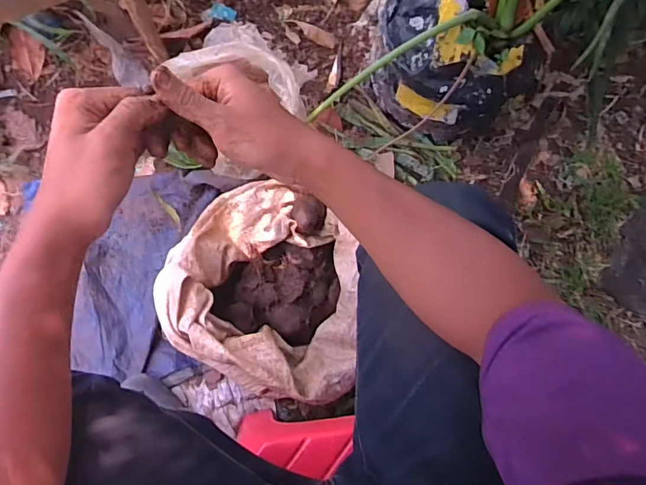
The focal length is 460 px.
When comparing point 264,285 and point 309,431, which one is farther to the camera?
point 264,285

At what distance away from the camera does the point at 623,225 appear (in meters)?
0.934

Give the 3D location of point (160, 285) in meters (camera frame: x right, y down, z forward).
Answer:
(-0.272, 0.072, 0.777)

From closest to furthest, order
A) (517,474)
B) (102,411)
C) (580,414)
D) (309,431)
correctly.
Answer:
(580,414)
(517,474)
(102,411)
(309,431)

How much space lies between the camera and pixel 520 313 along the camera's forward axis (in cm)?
36.6

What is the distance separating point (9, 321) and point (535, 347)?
0.360 metres

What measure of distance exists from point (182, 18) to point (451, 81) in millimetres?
610

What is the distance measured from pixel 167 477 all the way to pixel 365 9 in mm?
987

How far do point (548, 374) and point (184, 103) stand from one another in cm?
32.0

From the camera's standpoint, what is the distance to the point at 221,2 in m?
1.014

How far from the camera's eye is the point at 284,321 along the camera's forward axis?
0.810 meters

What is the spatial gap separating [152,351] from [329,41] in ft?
2.346

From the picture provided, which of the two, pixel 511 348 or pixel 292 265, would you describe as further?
pixel 292 265

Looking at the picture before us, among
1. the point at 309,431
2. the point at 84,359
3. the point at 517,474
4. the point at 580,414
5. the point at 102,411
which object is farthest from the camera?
the point at 84,359

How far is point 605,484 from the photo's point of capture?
24.0cm

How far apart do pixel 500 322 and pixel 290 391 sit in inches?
15.70

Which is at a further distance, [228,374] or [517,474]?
[228,374]

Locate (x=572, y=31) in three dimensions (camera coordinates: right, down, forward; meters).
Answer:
(0.481, -0.407, 0.895)

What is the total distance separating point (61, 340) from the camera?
32.7 cm

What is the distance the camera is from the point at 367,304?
0.487m

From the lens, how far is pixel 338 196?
1.246 ft

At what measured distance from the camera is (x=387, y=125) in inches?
36.61

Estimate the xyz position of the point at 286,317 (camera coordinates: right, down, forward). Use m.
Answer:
(-0.064, 0.132, 0.810)
